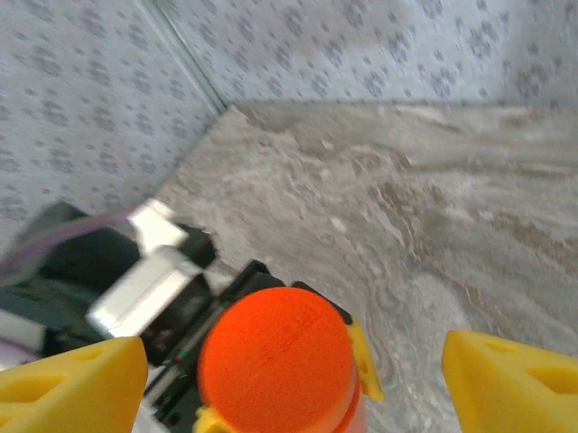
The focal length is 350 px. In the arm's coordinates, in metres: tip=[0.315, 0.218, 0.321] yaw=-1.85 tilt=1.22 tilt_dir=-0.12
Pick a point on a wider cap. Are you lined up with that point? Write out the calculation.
Wider cap: pixel (275, 362)
Where the gripper would land if lowered vertically: (314, 368)
Offset right in the image: about -0.011 m
Offset up in the image: about 0.002 m
Image right, in the arm's axes = (cos(yaw), sin(yaw)) = (cos(-1.85), sin(-1.85)) = (-0.276, -0.961)
Image up, in the arm's axes = (-sin(yaw), cos(yaw)) = (0.961, -0.276)
Move = offset right * image right + offset up * image up = -0.011 * (-0.276, -0.961) + 0.002 * (0.961, -0.276) = (0.005, 0.010) m
Target = tip + move = (0.315, 0.218) + (0.005, 0.010) = (0.320, 0.228) m
Distance to move = sqrt(0.005^2 + 0.010^2) = 0.011 m
Lined up (within 0.02 m)? 0.011 < 0.02, so yes
